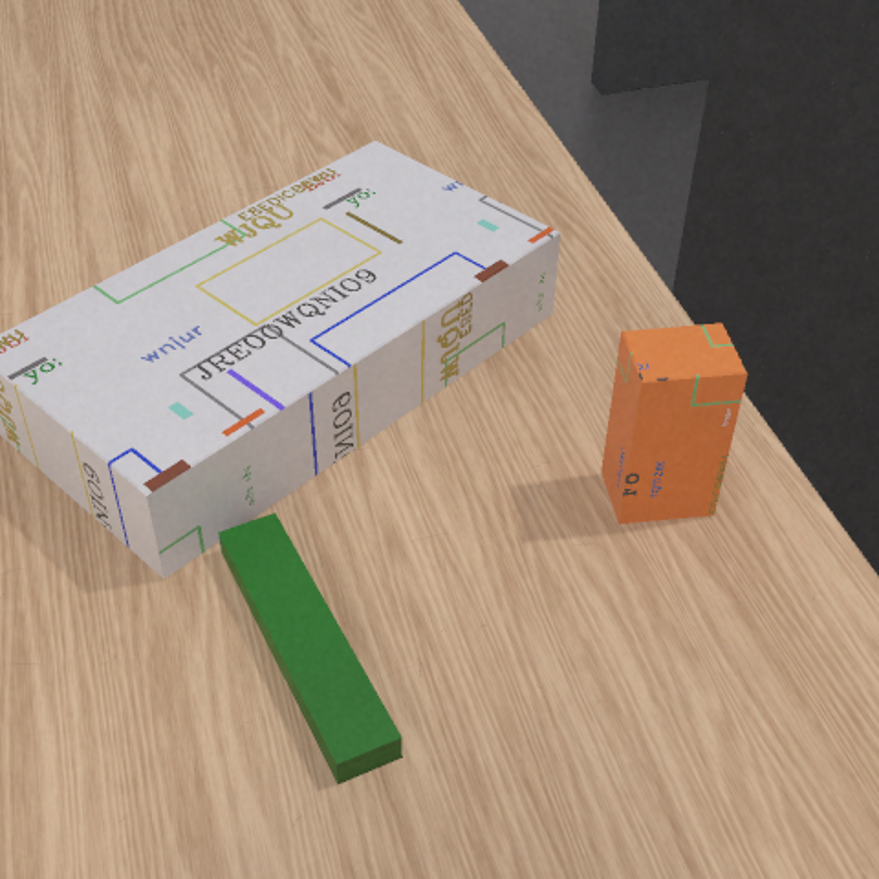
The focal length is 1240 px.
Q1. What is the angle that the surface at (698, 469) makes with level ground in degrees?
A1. about 90 degrees

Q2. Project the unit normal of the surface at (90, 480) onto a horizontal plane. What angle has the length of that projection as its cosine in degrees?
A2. about 0 degrees

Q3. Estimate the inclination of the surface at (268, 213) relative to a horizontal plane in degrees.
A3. about 0 degrees

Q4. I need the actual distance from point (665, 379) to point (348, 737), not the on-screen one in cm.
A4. about 16.9 cm

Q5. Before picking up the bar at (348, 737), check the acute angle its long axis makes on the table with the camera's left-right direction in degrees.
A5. about 63 degrees

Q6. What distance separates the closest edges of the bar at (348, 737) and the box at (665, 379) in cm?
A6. about 12.5 cm

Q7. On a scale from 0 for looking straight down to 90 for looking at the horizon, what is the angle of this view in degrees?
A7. about 47 degrees

